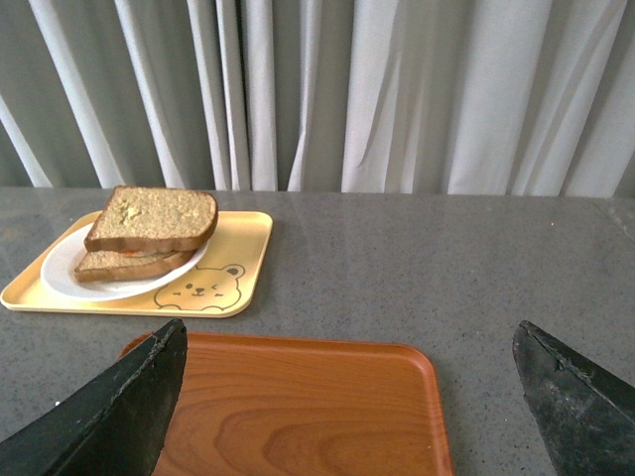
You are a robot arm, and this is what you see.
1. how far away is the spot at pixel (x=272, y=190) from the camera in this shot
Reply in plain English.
Measured from the camera, the spot at pixel (x=272, y=190) is 70.3 centimetres away.
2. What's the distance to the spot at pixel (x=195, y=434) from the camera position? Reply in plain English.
In camera coordinates, the spot at pixel (x=195, y=434) has a depth of 32.5 centimetres.
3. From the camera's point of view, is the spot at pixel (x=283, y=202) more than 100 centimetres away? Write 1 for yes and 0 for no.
0
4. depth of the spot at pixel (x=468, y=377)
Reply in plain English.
From the lens, the spot at pixel (x=468, y=377) is about 37.0 centimetres away.
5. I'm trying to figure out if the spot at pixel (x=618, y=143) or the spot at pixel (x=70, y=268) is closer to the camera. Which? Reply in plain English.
Checking the spot at pixel (x=618, y=143) against the spot at pixel (x=70, y=268), the one with less depth is the spot at pixel (x=70, y=268).
